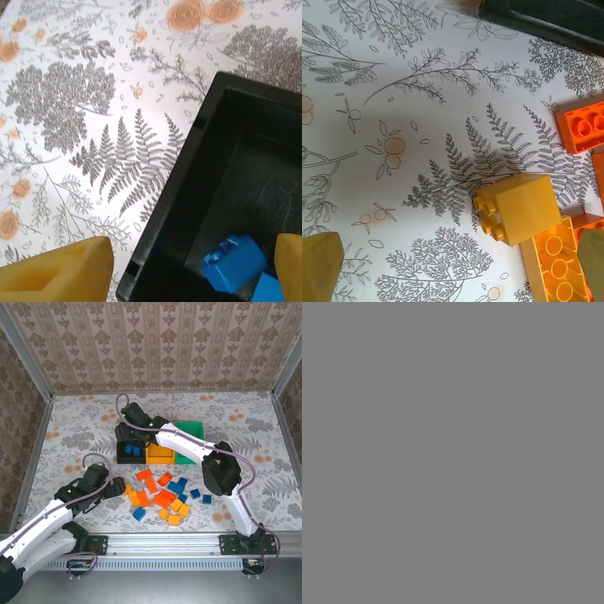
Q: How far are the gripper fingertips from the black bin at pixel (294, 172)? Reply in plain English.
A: The gap from the gripper tips to the black bin at pixel (294, 172) is around 0.140 m.
